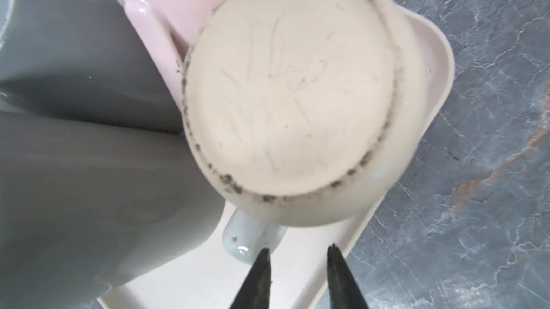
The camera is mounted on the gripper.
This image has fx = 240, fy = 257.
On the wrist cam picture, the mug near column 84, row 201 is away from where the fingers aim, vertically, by 2.6 cm up.
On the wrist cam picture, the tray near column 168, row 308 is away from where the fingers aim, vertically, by 9.6 cm down.
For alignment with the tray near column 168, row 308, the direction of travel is left.
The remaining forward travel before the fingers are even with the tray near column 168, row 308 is 3.6 cm.
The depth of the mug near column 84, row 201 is 8.8 cm.
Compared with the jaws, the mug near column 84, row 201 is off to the left.
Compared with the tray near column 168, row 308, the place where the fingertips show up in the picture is higher.
